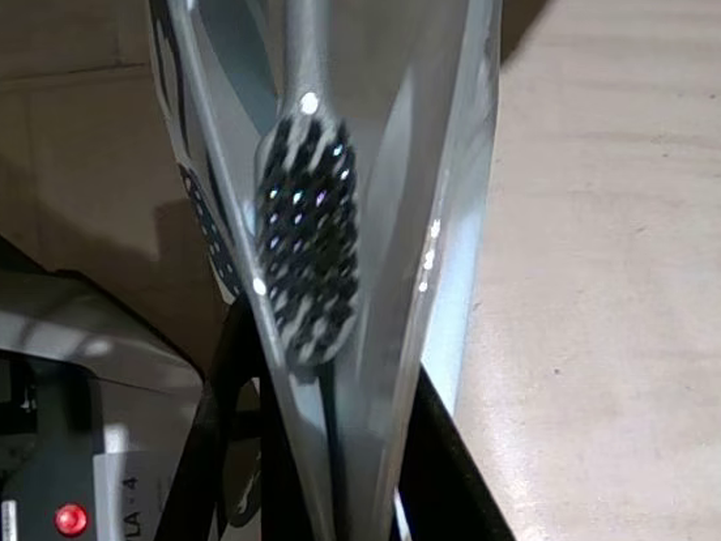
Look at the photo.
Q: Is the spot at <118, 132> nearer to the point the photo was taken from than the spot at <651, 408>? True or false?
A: false
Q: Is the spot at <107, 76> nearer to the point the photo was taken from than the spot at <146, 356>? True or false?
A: false
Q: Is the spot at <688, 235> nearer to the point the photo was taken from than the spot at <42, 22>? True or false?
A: true
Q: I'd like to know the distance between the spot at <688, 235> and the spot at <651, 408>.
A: about 5.2 cm
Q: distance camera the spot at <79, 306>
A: about 71.8 cm
